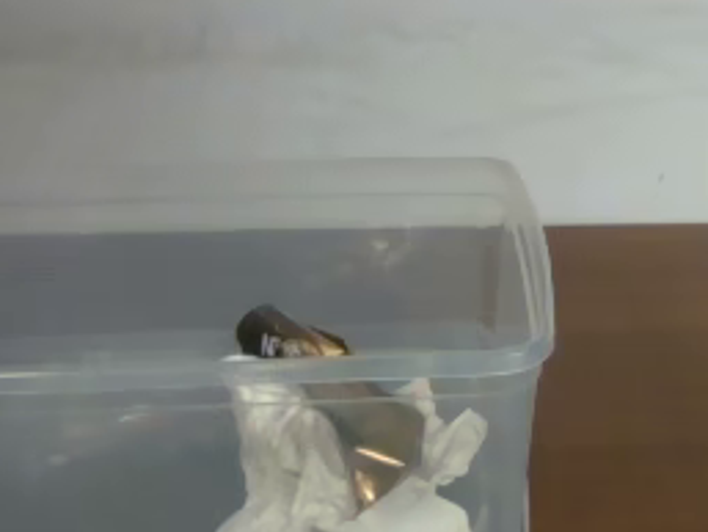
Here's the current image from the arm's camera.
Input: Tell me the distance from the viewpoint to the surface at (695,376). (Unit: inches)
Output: 17.1 inches
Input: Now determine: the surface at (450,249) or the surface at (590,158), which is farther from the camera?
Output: The surface at (590,158)
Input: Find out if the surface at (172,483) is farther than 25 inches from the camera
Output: No
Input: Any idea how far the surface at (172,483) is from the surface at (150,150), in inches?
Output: 14.4 inches
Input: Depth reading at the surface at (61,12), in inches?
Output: 23.5 inches
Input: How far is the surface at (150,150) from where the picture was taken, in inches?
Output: 24.8 inches
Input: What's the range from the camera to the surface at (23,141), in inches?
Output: 25.1 inches
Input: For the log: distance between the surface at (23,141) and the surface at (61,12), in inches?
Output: 3.6 inches
